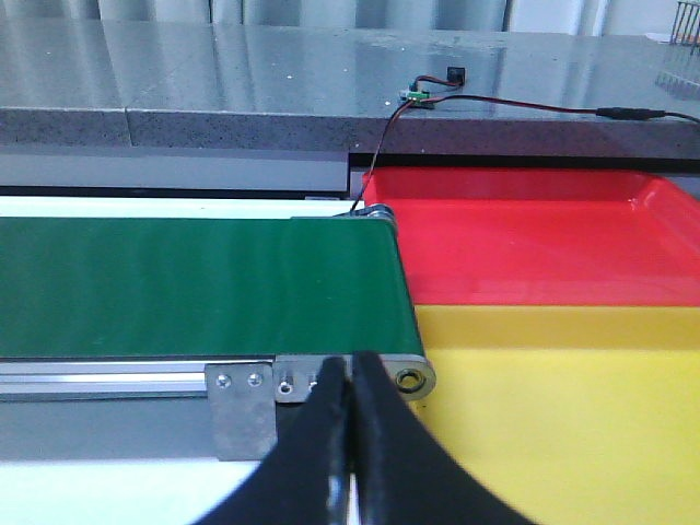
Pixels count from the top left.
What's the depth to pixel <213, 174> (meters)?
Maybe 0.582 meters.
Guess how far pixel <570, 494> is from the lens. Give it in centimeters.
Depth: 28.1 centimeters.
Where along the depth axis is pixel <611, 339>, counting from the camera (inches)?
Looks like 14.8 inches.
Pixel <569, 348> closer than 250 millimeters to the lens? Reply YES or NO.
NO
